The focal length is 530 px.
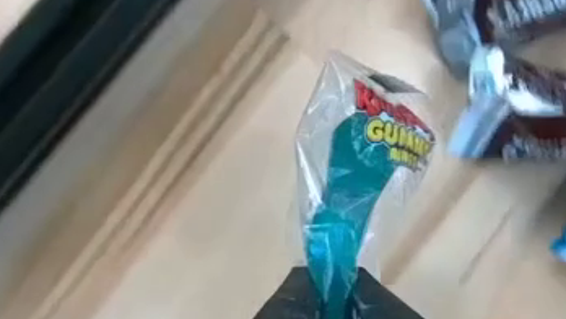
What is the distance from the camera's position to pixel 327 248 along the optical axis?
0.095m

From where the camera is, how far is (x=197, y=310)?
0.461 ft

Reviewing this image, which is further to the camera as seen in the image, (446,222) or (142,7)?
(446,222)

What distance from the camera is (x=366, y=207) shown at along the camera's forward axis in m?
0.097

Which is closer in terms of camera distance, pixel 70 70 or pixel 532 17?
pixel 70 70

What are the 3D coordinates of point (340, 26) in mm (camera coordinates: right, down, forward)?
(16, -36, 149)

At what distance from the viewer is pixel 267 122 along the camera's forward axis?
145 mm

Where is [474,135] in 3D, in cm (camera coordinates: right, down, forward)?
(5.3, -0.6, 14.6)

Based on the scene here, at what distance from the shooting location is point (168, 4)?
138 mm

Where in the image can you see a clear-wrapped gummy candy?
(350, 186)

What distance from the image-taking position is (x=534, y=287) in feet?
0.514

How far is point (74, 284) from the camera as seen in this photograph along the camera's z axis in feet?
0.445

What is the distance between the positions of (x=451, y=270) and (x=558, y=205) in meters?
0.039

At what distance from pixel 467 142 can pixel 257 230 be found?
63 mm

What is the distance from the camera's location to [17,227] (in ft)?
0.438

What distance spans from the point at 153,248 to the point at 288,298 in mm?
64

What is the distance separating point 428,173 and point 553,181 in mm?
40
